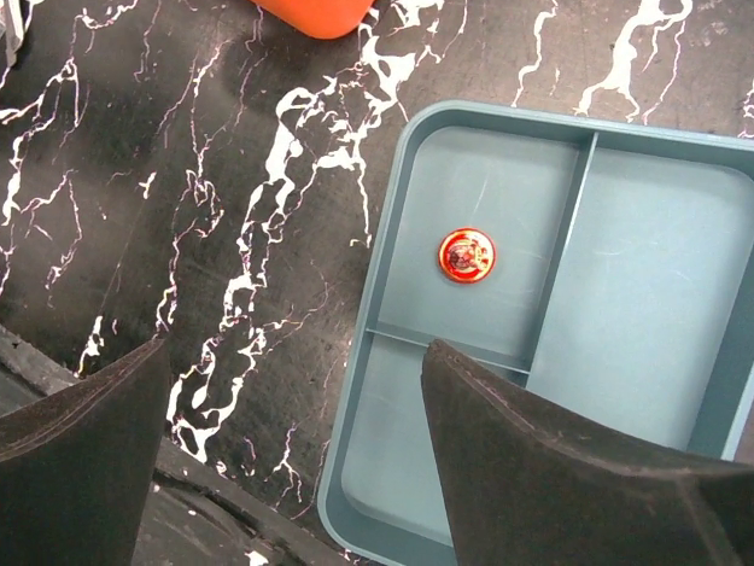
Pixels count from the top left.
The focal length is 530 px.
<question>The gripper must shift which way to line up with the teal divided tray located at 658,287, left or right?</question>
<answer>To line up with the teal divided tray located at 658,287, the gripper must shift right.</answer>
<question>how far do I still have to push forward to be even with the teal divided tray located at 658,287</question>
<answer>Looking down the gripper's axis, the fingertips are behind the teal divided tray located at 658,287 by 6.1 centimetres.</answer>
